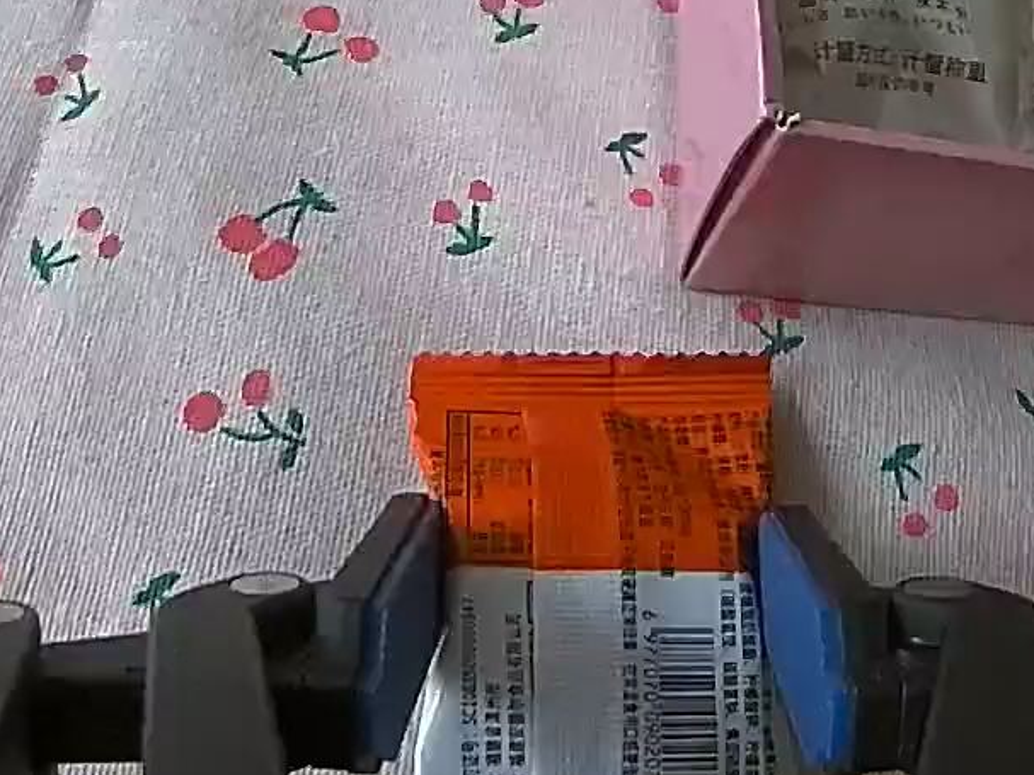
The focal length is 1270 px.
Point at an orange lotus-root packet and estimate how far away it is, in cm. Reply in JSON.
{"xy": [557, 462], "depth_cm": 15.7}
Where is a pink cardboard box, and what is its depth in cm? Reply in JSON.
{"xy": [794, 208], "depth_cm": 16.3}
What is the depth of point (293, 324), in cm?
17.4
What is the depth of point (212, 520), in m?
0.159
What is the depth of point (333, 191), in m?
0.185
